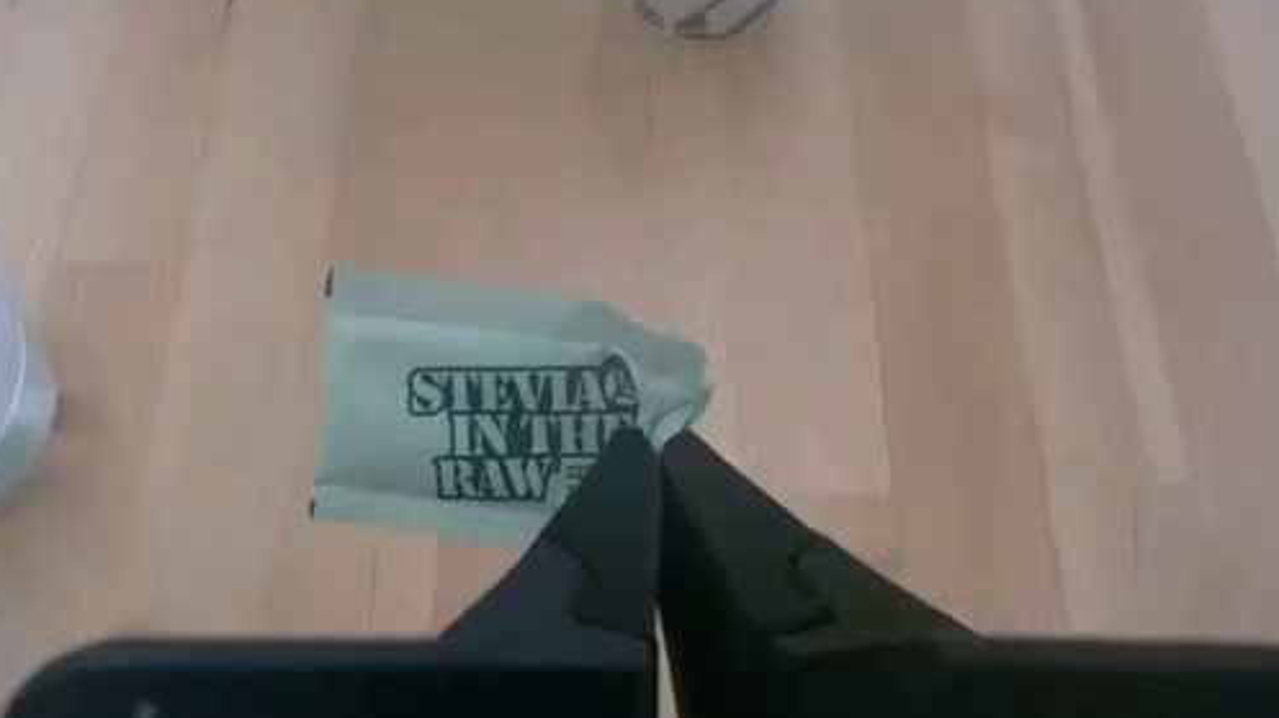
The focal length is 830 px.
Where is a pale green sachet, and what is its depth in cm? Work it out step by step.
Pixel: (490, 379)
Opposite edges: (324, 393), (666, 438)
Apparent size = sqrt((666 - 324)^2 + (438 - 393)^2) = 345 px
True size ≈ 4.4 cm
Distance from the camera = focal length * true size / apparent size = 830 * 4.4 / 345 = 10.6 cm
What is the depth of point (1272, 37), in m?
0.318
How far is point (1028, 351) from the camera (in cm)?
27.4
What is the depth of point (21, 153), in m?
0.304
